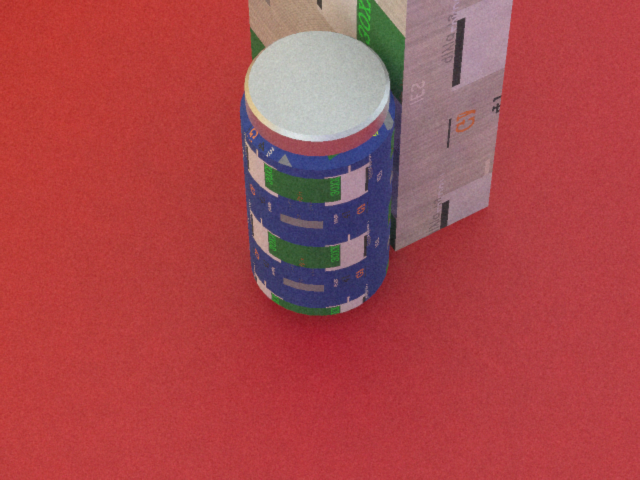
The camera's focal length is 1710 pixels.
I want to know how far the jar near (x=318, y=171) is from the camera. 809 mm
how far away is point (x=473, y=198) from the camera in this shot 944 mm
Quick check: how far is point (x=473, y=198) from the jar near (x=318, y=171)? 160 mm
Point (x=637, y=338) — depth? 908 mm
